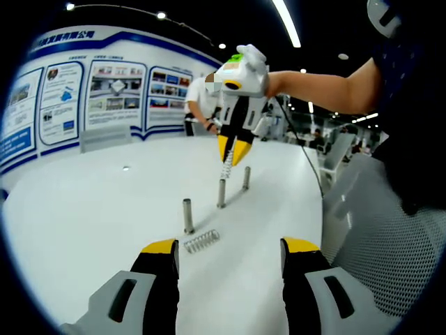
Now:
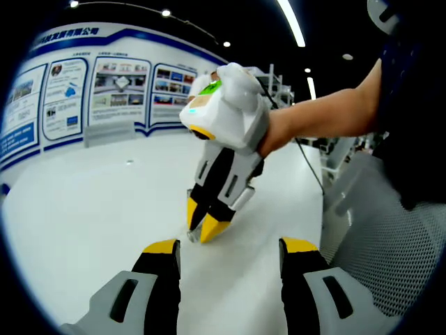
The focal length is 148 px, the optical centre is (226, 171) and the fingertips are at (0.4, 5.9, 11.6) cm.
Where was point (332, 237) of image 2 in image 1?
[331, 240]
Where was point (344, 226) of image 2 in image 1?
[344, 229]
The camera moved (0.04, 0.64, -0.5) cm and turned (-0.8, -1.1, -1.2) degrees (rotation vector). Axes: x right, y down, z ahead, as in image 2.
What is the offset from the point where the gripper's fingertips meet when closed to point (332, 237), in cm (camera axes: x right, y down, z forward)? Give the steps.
Match in image 1: (331, 240)
Lens distortion: too large to triangulate
Depth by eye ≈ 20.1 cm
Right of the camera ≈ 19.4 cm
Down from the camera ≈ 12.2 cm
From the fingertips = (right, down, depth) − fingertips = (19.4, 12.2, 20.1) − (0.4, 5.9, 11.6) = (19.0, 6.3, 8.5) cm
Between the fingers? no
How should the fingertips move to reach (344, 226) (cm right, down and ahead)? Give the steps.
Match in image 1: (344, 229)
Lens distortion: too large to triangulate
Depth by eye ≈ 18.8 cm
Right of the camera ≈ 21.1 cm
Down from the camera ≈ 9.8 cm
From the fingertips = (right, down, depth) − fingertips = (21.1, 9.8, 18.8) − (0.4, 5.9, 11.6) = (20.7, 3.9, 7.2) cm
Between the fingers? no
